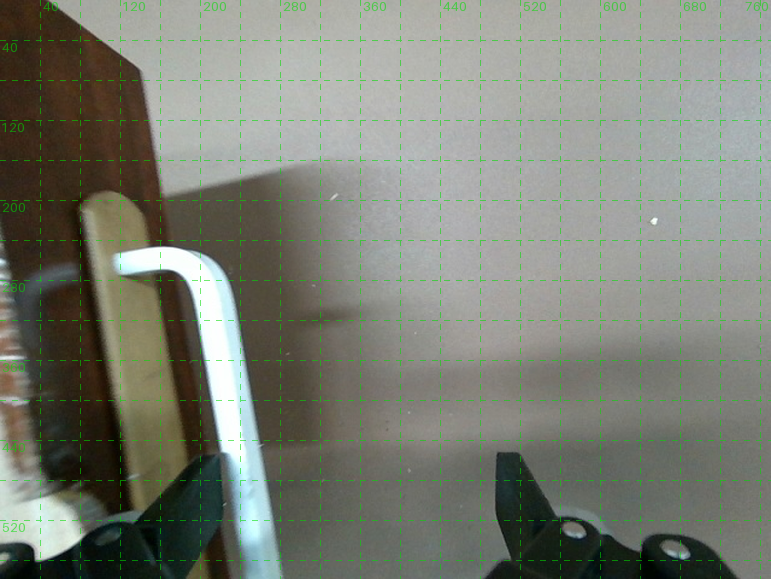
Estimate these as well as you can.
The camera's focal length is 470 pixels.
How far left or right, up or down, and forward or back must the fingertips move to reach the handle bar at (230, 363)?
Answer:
You'd move 0.040 meters left, 0.042 meters up and 0.012 meters back.
